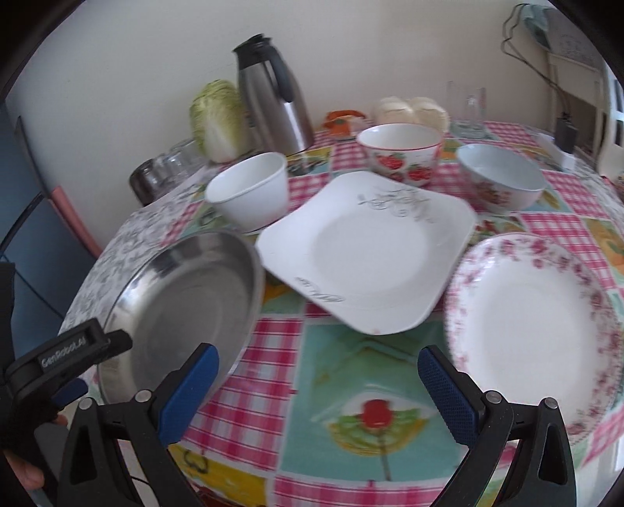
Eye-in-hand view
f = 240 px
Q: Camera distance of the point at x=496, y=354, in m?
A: 0.123
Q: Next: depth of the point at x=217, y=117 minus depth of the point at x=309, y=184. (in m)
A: 0.070
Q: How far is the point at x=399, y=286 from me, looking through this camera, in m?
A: 0.180
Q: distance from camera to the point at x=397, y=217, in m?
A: 0.232
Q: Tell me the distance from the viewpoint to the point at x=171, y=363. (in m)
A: 0.190
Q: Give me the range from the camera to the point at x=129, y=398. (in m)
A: 0.161
